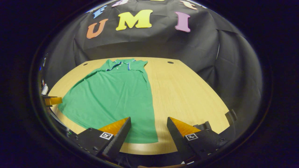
camera depth of the booth wall at 145,44 (cm) = 57.9
point 174,58 depth (from camera) (cm) = 67.1
point 161,68 camera distance (cm) = 44.9
point 182,77 camera range (cm) = 37.0
spatial distance point 192,94 to the booth wall at 145,44 (cm) = 60.6
camera depth of point 192,94 (cm) = 26.7
point 183,125 / point 124,108 distance (cm) = 17.1
